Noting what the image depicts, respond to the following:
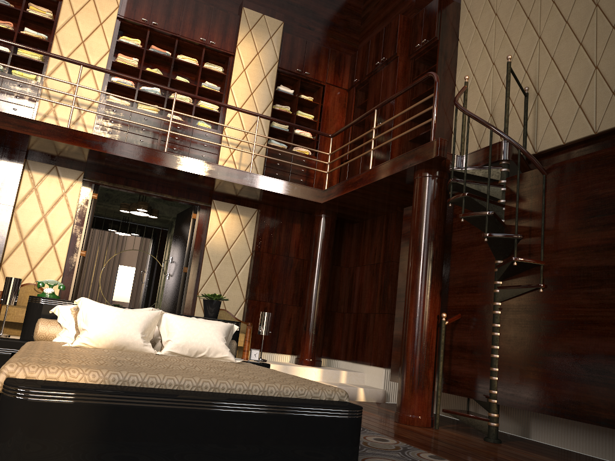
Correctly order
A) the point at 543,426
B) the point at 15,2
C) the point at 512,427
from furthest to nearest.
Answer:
the point at 15,2, the point at 512,427, the point at 543,426

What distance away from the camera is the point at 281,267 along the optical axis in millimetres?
6777

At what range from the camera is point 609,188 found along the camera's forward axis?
3.48m

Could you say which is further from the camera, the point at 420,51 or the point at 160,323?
the point at 420,51

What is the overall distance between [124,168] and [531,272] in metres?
4.30

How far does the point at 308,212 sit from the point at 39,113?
334 centimetres

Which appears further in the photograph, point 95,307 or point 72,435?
point 95,307

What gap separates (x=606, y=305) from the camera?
335 centimetres

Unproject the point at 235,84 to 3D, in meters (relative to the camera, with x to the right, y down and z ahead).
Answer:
(-0.94, -1.91, 6.95)

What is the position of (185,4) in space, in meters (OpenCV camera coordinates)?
(-1.58, -2.92, 6.87)

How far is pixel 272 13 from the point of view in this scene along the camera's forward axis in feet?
24.2

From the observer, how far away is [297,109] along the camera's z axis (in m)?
7.72

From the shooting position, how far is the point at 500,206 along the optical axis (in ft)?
14.1

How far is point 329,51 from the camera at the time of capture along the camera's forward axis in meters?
7.70

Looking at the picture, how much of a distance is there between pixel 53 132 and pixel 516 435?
16.8ft

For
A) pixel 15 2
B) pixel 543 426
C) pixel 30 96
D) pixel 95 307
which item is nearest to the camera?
pixel 95 307

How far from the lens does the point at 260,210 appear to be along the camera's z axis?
22.2 feet

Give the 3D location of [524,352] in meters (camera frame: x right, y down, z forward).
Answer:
(1.57, 0.89, 3.86)

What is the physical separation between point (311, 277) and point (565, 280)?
3.41 m

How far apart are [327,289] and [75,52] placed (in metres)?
4.07

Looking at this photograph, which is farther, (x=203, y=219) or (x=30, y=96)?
(x=203, y=219)

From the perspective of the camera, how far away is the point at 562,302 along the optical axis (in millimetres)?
3648

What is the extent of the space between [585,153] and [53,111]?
215 inches
